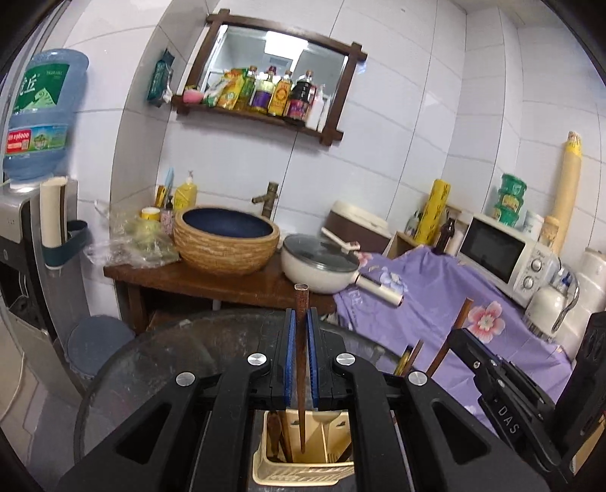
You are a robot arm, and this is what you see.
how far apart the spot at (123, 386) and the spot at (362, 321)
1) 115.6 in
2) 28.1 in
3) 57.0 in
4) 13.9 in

2)

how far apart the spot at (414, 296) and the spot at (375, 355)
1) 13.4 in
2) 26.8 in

1)

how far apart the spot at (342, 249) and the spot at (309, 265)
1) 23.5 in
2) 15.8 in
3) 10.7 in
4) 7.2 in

4)

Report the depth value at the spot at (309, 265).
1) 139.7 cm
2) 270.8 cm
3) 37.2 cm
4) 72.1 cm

4)

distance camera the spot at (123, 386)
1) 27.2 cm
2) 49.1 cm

1)

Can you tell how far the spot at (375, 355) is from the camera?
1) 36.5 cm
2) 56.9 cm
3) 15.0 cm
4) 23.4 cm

2)

